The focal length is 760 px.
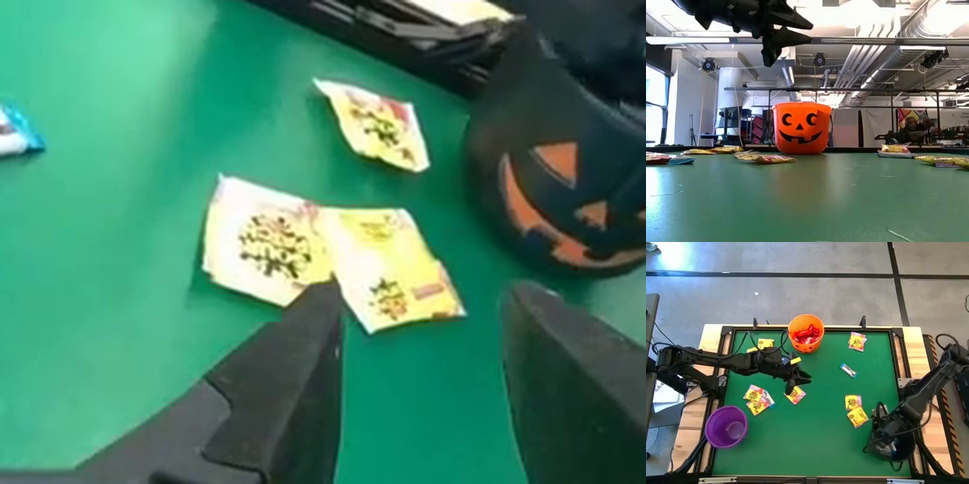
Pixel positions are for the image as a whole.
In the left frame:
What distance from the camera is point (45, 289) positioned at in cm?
33.7

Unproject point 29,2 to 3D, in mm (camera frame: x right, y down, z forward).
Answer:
(-172, -140, 445)

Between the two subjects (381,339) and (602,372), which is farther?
(381,339)

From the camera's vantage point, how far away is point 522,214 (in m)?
0.455

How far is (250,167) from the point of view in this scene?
1.437 feet

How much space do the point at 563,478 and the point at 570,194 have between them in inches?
14.34

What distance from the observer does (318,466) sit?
3.25 inches

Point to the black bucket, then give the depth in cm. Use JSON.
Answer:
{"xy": [604, 170], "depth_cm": 40.5}

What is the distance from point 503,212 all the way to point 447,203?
0.042m

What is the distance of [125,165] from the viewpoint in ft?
1.308

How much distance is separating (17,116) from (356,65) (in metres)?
0.252

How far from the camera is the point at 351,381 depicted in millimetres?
375

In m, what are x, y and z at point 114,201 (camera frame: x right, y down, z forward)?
(-0.103, -0.021, 0.382)

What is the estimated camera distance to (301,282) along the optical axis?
392 mm

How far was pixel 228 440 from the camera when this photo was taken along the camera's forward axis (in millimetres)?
64

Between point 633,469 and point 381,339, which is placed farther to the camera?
point 381,339

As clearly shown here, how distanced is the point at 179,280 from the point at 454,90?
0.307 m
